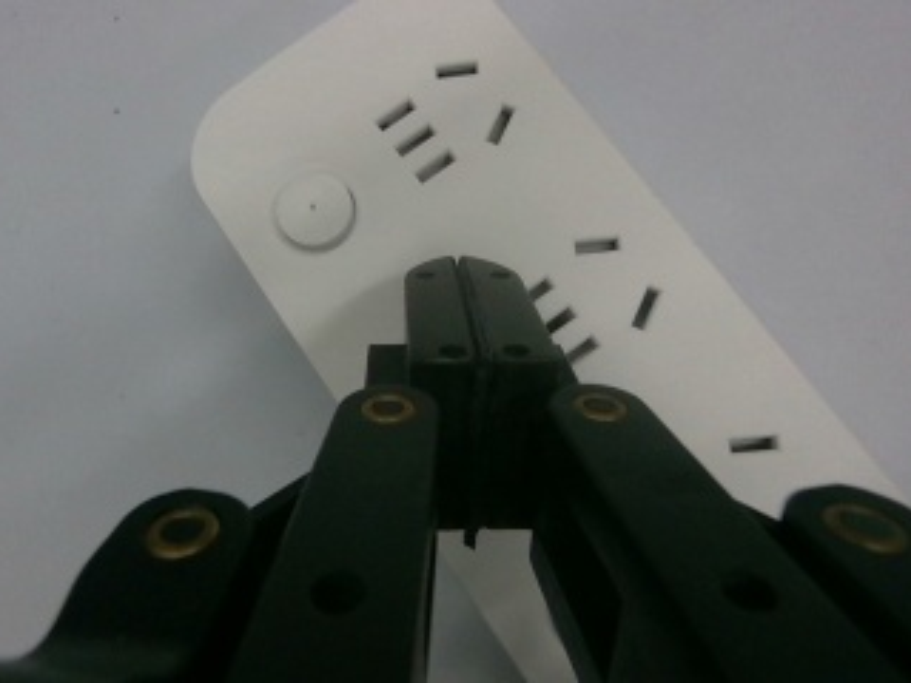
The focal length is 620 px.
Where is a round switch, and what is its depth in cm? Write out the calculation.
Pixel: (317, 212)
Endpoints: (287, 239), (343, 182)
Span in the image = √((343 - 287)² + (239 - 182)²) = 80 px
True span ≈ 1.4 cm
Depth = focal length · true span / span in the image = 620 · 1.4 / 80 = 10.8 cm
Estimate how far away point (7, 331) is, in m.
0.148
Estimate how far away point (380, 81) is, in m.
0.117
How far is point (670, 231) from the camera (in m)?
0.108
